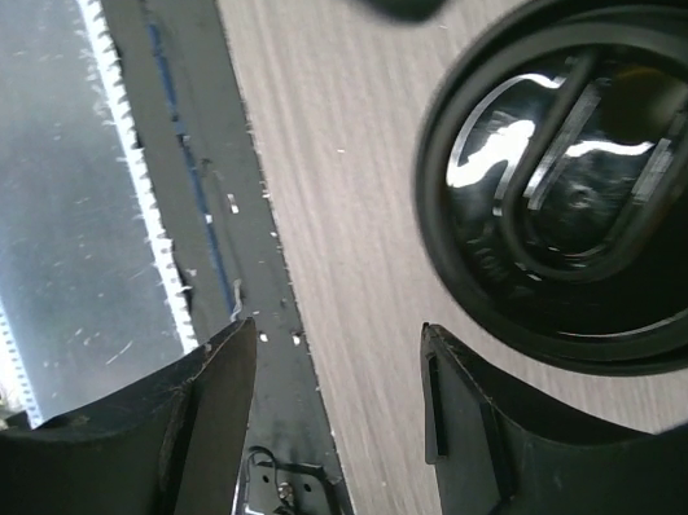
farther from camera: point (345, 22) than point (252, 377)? Yes.
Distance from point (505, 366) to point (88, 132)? 34.4 cm.
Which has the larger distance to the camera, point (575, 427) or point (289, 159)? Point (289, 159).
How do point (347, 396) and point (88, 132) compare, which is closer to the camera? Point (347, 396).
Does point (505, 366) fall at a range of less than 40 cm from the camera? Yes.
